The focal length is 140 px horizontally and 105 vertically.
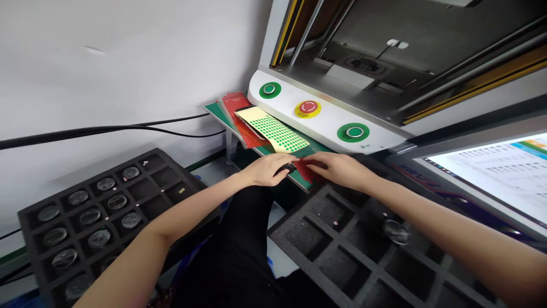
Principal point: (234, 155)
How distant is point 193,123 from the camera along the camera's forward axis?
545 mm

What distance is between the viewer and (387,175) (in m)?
0.284

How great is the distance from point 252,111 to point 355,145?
0.891 ft

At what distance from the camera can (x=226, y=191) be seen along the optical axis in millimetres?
287

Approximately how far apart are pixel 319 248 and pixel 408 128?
0.346m

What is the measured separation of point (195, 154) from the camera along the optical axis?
2.335ft

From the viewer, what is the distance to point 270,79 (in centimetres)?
37.1

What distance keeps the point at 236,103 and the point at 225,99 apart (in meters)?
0.040

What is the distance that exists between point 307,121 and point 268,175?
0.218 m

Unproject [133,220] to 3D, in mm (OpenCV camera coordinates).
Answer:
(-245, 210, 330)

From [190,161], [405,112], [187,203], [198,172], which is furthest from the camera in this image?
[198,172]

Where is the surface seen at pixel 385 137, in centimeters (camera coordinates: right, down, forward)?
(32.3, -4.8, 29.5)

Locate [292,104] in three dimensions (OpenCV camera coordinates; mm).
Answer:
(147, -171, 355)

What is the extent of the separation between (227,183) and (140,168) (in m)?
0.276

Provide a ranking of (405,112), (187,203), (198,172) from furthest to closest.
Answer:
(198,172) > (405,112) > (187,203)

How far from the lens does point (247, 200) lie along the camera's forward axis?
18.79 inches

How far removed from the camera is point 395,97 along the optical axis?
33.1 cm

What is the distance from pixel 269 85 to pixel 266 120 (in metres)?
0.121

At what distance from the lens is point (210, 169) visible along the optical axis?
38.48 inches

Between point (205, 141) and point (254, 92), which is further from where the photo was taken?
point (205, 141)

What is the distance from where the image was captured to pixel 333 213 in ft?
0.860

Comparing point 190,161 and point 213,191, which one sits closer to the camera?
point 213,191

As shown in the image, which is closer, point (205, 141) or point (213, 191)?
point (213, 191)
